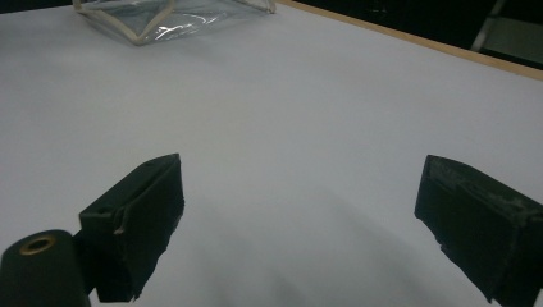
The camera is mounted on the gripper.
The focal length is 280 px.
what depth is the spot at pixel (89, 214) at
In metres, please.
0.060 metres
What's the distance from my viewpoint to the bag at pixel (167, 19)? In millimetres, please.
383 millimetres
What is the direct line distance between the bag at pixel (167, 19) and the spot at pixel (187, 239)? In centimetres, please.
34.0 centimetres
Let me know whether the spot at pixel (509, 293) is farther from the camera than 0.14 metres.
no
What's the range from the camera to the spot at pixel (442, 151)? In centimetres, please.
21.8 centimetres
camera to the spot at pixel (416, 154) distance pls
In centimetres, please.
21.5 centimetres
